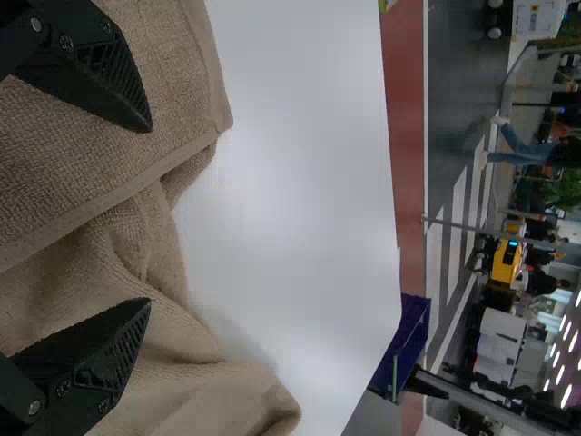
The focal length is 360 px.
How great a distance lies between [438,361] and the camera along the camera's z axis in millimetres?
5507

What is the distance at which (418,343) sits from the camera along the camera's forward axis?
2.224 m

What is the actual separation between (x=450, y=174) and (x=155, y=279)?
14.042 ft

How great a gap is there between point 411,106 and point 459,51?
4.073 feet

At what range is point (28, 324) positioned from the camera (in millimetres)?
193

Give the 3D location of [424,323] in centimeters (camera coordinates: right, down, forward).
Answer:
(86.1, 70.0, 227.1)

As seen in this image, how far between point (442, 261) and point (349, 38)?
457.9 centimetres

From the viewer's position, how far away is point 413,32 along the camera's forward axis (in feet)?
8.140

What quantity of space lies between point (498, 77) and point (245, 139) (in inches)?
238.73

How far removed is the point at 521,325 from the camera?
6459 millimetres

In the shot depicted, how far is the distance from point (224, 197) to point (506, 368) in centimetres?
807.6

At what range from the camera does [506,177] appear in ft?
23.076

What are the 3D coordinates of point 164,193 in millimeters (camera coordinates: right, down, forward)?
(-81, -13, 231)

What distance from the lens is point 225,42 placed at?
0.268 meters

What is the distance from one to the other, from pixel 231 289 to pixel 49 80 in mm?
233

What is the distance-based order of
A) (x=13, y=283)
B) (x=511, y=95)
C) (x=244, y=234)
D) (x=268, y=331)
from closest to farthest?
(x=13, y=283)
(x=244, y=234)
(x=268, y=331)
(x=511, y=95)

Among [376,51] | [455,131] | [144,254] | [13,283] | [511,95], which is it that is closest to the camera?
[13,283]

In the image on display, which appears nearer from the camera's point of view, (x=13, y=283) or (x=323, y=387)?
(x=13, y=283)

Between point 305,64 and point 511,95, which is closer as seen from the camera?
point 305,64

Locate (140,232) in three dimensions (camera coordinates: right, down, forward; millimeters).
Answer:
(-87, 10, 207)

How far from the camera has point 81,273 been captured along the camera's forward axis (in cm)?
19.4

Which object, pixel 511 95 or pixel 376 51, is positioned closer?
pixel 376 51

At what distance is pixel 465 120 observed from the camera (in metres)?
4.101
